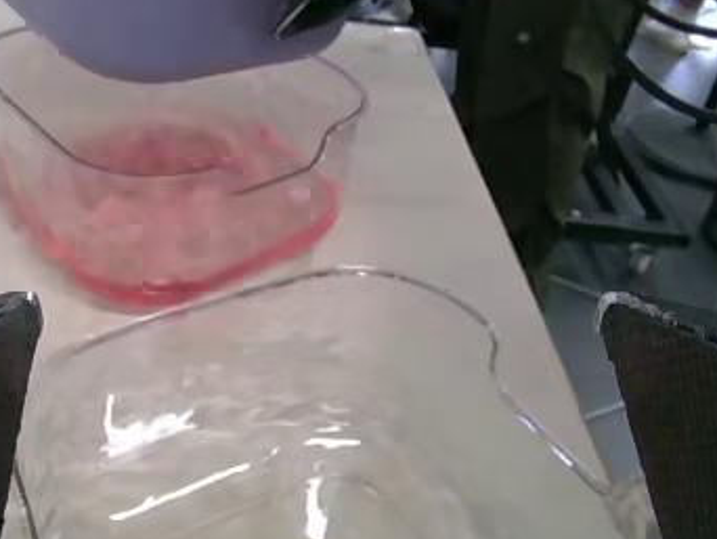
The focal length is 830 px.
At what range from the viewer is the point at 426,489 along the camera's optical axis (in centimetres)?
30.1

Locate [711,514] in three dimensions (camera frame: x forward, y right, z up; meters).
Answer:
(0.085, 0.034, -0.024)

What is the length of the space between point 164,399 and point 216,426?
23 mm

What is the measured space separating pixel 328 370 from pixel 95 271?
104 millimetres

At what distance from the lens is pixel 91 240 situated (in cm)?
32.7

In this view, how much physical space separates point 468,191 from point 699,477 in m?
0.388

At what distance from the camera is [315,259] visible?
15.36 inches

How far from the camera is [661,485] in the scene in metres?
0.094

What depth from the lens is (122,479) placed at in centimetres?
27.3

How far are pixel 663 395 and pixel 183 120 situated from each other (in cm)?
40.1

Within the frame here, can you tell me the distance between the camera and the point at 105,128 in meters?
0.438

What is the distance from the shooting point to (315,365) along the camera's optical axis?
13.23 inches

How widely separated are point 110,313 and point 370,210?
153mm

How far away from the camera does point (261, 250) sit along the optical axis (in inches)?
14.43

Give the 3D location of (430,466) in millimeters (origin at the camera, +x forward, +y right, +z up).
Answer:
(309, 26, -72)

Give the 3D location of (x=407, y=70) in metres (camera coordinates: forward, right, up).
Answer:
(0.580, 0.033, 0.138)

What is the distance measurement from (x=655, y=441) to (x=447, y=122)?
449 millimetres

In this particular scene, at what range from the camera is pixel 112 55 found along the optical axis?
0.888 ft
